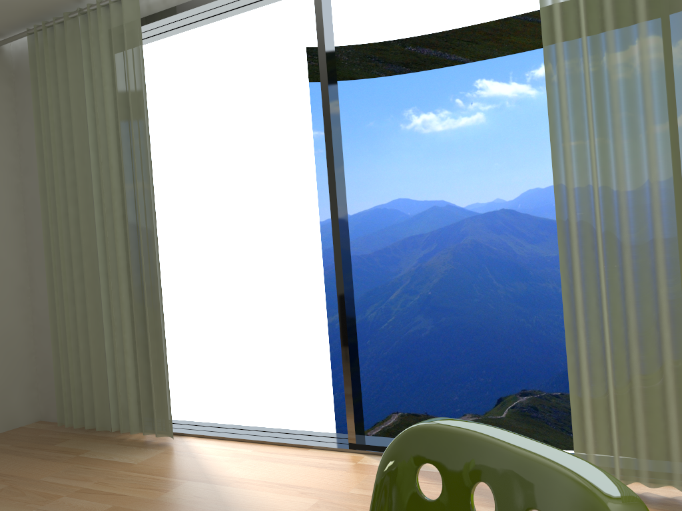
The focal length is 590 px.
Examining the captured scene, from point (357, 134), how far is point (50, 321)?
6221 millimetres

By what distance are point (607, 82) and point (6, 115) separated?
376cm

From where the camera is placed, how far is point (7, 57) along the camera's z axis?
407cm

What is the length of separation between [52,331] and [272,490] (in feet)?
6.81

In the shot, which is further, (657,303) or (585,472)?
(657,303)

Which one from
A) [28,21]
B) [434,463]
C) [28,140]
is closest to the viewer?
[434,463]

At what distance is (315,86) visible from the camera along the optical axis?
9.12 meters

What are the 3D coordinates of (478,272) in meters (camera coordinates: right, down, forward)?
(2.05, 0.25, 8.81)

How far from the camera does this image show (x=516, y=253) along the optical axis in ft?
28.2

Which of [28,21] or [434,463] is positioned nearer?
[434,463]

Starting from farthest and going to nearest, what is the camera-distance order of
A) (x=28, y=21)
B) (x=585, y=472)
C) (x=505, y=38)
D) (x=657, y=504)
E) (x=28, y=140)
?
(x=505, y=38)
(x=28, y=140)
(x=28, y=21)
(x=657, y=504)
(x=585, y=472)

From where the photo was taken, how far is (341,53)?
9.17 metres

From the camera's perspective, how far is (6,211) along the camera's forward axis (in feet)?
13.1

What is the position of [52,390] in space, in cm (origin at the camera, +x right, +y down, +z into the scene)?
(-197, 92, 403)

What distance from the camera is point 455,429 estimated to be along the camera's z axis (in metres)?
0.77

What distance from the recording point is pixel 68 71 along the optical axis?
360cm

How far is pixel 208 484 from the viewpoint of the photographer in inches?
105

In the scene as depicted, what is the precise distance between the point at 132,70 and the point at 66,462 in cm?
219

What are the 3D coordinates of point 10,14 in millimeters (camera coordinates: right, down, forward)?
(-2046, -1497, 3661)

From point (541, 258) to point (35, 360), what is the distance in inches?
262

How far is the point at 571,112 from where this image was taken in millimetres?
2286

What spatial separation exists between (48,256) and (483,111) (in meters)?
6.67
